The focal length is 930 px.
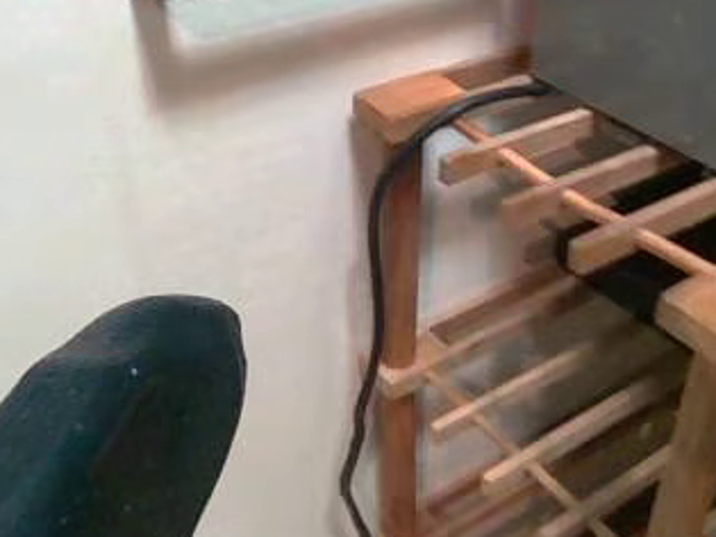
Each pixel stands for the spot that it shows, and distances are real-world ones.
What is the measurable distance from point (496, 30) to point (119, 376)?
441mm

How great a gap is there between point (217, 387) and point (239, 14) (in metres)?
0.331

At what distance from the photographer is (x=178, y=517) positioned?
0.288ft

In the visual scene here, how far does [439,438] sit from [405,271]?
0.481 ft

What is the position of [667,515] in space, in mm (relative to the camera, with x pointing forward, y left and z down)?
(404, -137, 110)

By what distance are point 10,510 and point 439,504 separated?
0.636 meters

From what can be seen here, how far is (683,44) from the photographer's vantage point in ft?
1.347

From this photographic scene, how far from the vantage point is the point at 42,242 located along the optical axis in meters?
0.409

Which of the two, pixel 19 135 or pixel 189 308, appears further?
pixel 19 135

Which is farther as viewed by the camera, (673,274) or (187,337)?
(673,274)

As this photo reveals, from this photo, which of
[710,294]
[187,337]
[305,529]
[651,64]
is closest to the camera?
[187,337]

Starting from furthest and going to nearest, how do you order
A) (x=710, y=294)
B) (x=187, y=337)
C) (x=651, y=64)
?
(x=651, y=64) > (x=710, y=294) > (x=187, y=337)

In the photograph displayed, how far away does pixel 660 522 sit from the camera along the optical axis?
1.350 feet

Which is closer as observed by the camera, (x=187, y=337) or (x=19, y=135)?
(x=187, y=337)

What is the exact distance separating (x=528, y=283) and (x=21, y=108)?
1.097 ft

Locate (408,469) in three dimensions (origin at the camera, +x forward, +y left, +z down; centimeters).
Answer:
(62.7, -3.4, 13.5)

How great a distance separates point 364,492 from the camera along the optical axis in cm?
65.0

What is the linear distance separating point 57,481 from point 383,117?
39.6cm

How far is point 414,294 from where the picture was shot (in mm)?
536

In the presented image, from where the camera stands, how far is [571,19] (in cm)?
47.4

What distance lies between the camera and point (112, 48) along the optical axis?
0.382 metres

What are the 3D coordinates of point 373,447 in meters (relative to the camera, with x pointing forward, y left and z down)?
(0.624, -0.011, 0.119)

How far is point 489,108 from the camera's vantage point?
1.571 feet
